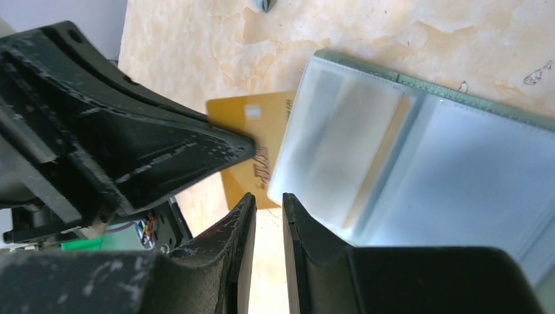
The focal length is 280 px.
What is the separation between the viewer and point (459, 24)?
12.9 centimetres

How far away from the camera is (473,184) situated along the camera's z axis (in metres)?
0.122

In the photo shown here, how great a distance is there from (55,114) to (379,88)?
15.7 centimetres

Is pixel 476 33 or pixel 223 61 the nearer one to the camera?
pixel 476 33

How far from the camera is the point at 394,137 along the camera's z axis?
0.479 feet

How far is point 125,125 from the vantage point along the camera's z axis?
0.489 feet

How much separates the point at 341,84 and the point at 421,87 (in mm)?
41

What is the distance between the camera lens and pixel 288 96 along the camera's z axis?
163 millimetres

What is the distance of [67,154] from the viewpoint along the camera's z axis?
13.6 cm

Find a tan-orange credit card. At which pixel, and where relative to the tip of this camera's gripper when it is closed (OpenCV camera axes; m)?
(252, 124), offset (-0.011, -0.041, 0.019)

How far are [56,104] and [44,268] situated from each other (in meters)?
0.129

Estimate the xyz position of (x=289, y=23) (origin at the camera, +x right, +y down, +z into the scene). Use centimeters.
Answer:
(0.9, -9.9, 20.5)

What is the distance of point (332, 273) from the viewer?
4.3cm

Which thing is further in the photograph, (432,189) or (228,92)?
(228,92)

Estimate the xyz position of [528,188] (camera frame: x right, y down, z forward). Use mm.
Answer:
(98, 12, 109)

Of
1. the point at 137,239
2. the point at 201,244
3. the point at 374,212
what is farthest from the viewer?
the point at 137,239

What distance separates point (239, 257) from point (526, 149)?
11.5 centimetres

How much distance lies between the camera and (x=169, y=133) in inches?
6.16
